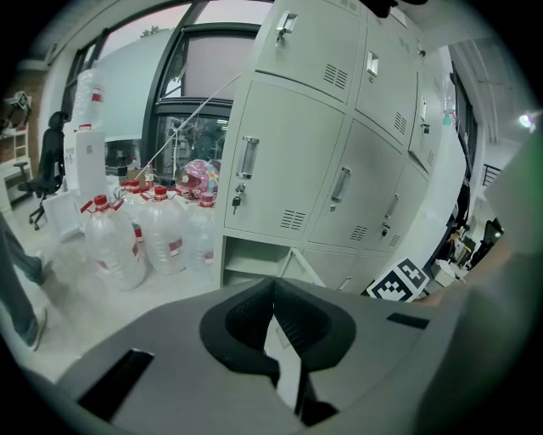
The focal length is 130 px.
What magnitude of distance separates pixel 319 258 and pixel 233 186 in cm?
41.8

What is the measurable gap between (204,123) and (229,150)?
96.0 cm

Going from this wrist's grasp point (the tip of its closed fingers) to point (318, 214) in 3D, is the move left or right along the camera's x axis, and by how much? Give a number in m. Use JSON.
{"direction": "right", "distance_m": 0.144}

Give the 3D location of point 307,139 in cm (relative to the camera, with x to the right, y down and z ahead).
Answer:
(9.5, -19.8, 30.8)

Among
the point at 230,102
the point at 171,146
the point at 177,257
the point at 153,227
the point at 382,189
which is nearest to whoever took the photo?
the point at 382,189

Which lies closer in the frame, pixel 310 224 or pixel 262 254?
pixel 310 224

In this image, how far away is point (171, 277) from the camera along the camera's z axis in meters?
0.65

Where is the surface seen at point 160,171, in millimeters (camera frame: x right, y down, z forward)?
(-1119, -438, 1029)

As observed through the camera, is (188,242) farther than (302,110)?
Yes

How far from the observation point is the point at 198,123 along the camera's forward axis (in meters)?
0.88

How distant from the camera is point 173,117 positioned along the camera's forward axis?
2.698ft

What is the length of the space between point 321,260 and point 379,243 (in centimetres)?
31.7

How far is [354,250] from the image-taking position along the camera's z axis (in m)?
0.50

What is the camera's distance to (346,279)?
0.58m

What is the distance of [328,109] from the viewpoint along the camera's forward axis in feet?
0.90

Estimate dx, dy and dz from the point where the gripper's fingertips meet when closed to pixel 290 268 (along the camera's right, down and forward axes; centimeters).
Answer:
(6.4, 15.1, 35.9)

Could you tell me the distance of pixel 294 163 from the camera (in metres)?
0.33

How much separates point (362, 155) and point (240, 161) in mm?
368

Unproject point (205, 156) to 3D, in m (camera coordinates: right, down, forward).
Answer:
(-0.587, -0.515, 1.021)

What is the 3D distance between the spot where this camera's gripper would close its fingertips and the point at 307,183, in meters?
0.30

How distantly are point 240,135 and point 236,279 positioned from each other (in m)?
0.76

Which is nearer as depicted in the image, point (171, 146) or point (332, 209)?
point (332, 209)

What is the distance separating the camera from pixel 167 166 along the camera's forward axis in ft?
3.37

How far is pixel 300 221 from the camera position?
0.41 meters

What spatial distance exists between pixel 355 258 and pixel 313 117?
1.925 feet

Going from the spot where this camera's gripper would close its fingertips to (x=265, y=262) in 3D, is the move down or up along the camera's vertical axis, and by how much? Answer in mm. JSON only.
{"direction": "down", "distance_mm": 191}

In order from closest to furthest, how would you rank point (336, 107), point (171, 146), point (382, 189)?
point (336, 107) < point (382, 189) < point (171, 146)
